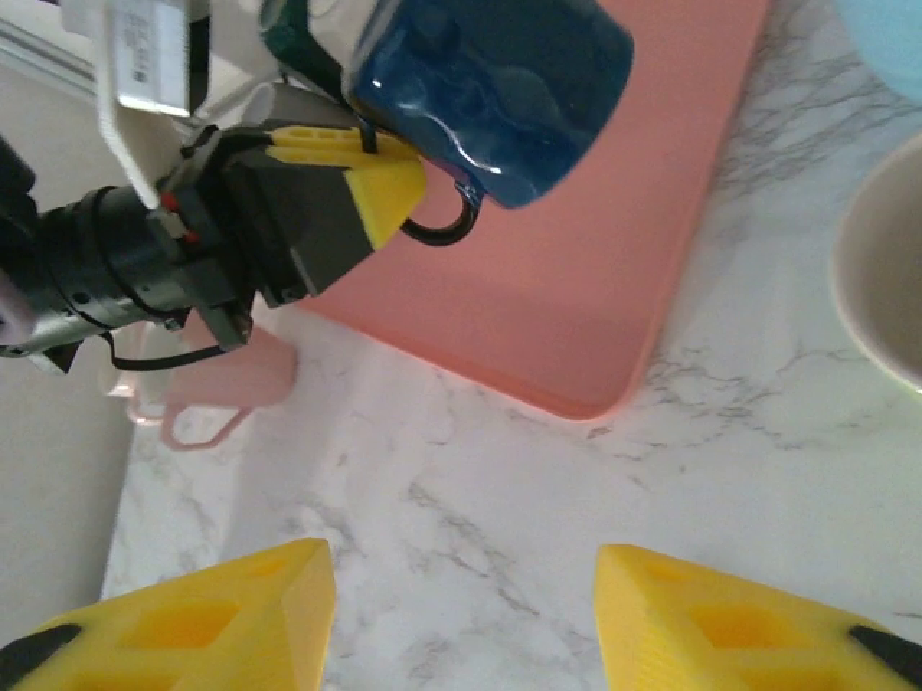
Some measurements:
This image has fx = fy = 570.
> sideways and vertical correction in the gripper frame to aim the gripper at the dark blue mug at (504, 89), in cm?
1.4 cm to the right, 7.2 cm up
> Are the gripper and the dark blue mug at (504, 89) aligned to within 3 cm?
no
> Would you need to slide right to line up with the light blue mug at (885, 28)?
yes
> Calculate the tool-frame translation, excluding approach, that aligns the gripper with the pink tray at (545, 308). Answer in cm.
4.8 cm to the right, 4.9 cm down
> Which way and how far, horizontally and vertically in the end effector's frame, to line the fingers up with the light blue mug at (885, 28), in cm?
14.0 cm to the right, 9.1 cm up
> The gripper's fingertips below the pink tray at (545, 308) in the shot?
yes
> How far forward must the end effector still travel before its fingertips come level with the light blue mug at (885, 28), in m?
0.148 m
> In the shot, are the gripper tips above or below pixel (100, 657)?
above
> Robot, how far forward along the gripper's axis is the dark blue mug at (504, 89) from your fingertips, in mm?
155 mm
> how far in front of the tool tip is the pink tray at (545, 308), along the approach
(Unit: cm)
25.4 cm
